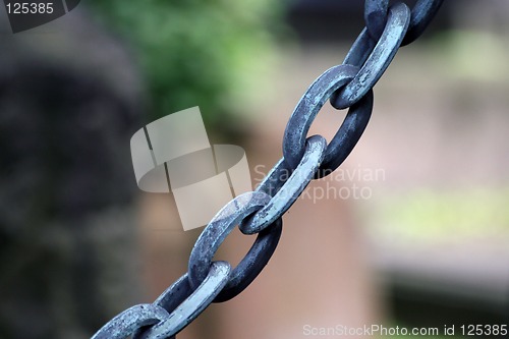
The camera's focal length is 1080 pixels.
Any idea how wide the galvanized metal link @ (310,113) is?
A) 48 mm B) 31 mm
B) 31 mm
